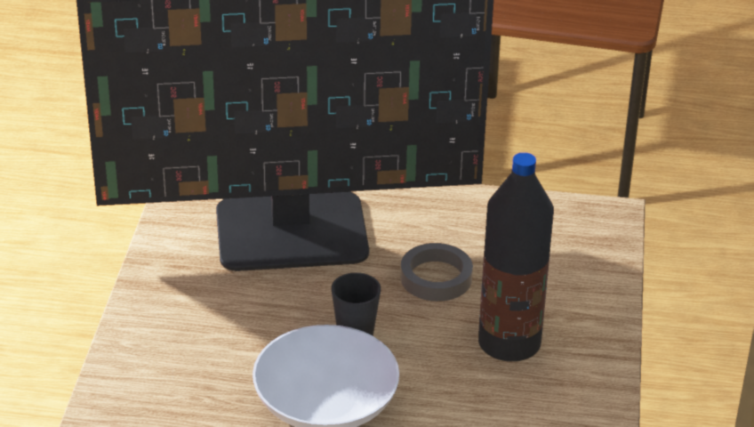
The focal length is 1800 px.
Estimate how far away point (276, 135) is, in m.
2.565
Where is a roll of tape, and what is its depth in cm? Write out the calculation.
Pixel: (436, 287)
Edge pixels: (400, 272), (471, 272)
Span in pixels = 471 - 400 = 71 px
Actual span ≈ 10.2 cm
Distance from the camera = focal length * actual span / span in pixels = 1800 * 10.2 / 71 = 258.6 cm
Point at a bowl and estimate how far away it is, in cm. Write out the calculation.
Pixel: (325, 376)
Edge pixels: (253, 375), (398, 375)
Span in pixels = 398 - 253 = 145 px
Actual span ≈ 19.2 cm
Distance from the camera = focal length * actual span / span in pixels = 1800 * 19.2 / 145 = 238.3 cm
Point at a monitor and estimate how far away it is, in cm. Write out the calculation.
Pixel: (284, 112)
Edge pixels: (90, 135), (485, 135)
Span in pixels = 485 - 90 = 395 px
Actual span ≈ 56.6 cm
Distance from the camera = focal length * actual span / span in pixels = 1800 * 56.6 / 395 = 257.9 cm
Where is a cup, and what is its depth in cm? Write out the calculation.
Pixel: (356, 301)
Edge pixels: (349, 327), (358, 272)
Span in pixels = sqrt((358 - 349)^2 + (327 - 272)^2) = 56 px
Actual span ≈ 7.9 cm
Distance from the camera = focal length * actual span / span in pixels = 1800 * 7.9 / 56 = 253.9 cm
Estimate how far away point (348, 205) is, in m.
2.721
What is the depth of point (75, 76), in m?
4.671
